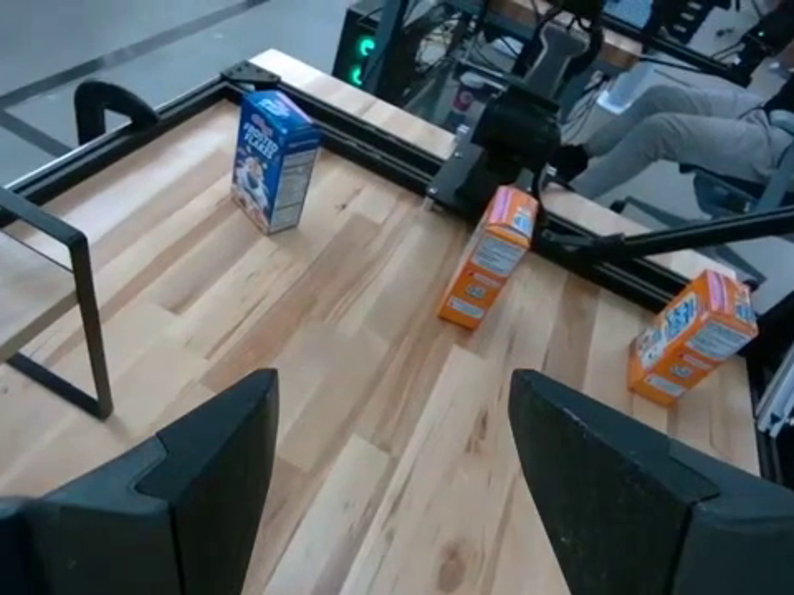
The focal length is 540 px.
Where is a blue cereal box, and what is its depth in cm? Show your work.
Position in the image: (277, 149)
Endpoints: (265, 232), (284, 94)
Apparent size = sqrt((284 - 265)^2 + (232 - 94)^2) = 139 px
Actual size ≈ 13.6 cm
Depth = focal length * actual size / apparent size = 540 * 13.6 / 139 = 52.8 cm
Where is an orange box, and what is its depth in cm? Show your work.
Position in the image: (703, 328)
Endpoints: (630, 388), (748, 287)
Apparent size = sqrt((748 - 630)^2 + (388 - 287)^2) = 155 px
Actual size ≈ 14.1 cm
Depth = focal length * actual size / apparent size = 540 * 14.1 / 155 = 49.1 cm
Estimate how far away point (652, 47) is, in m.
1.48
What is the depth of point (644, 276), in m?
0.67
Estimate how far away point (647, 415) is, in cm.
53.0
